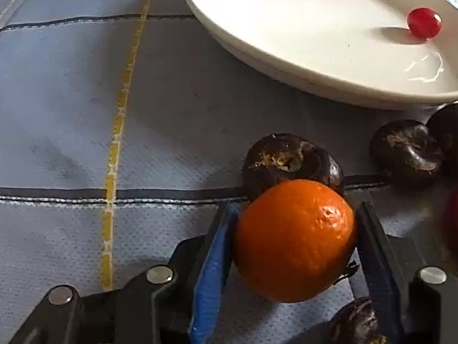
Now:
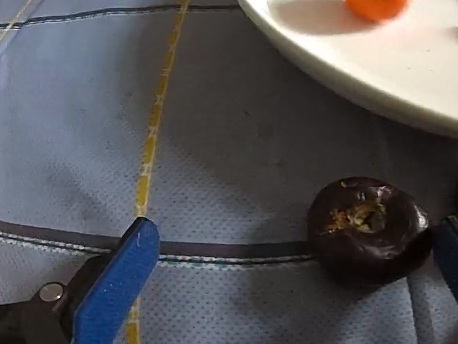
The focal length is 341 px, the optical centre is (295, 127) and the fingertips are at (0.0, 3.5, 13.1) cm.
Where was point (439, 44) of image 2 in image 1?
[361, 40]
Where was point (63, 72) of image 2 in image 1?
[41, 68]
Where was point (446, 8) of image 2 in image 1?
[369, 11]
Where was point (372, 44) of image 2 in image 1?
[302, 41]
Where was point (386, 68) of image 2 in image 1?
[312, 57]
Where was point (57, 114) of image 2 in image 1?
[38, 100]
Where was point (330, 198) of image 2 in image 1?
[261, 145]
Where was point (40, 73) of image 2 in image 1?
[20, 70]
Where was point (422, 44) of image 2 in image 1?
[346, 40]
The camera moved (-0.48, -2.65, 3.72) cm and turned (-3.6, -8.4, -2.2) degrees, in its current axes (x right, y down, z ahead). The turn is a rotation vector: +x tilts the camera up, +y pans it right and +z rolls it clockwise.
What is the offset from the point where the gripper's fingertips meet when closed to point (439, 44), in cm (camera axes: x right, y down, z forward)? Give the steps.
In image 1: (361, 40)
Lens distortion: too large to triangulate
Depth ≈ 21.1 cm
Right of the camera ≈ 9.8 cm
Down from the camera ≈ -5.6 cm
Offset = (right, down, depth) − fingertips = (9.8, -5.6, 21.1) − (0.0, 3.5, 13.1) = (9.8, -9.1, 8.0) cm
Would the fingertips close on that exact spot? no
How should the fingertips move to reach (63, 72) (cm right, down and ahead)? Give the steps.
In image 1: (41, 68)
Lens distortion: too large to triangulate
Depth ≈ 17.0 cm
Right of the camera ≈ -14.1 cm
Down from the camera ≈ -3.3 cm
Offset = (right, down, depth) − fingertips = (-14.1, -3.3, 17.0) − (0.0, 3.5, 13.1) = (-14.1, -6.8, 3.9) cm
Would the fingertips close on that exact spot? no
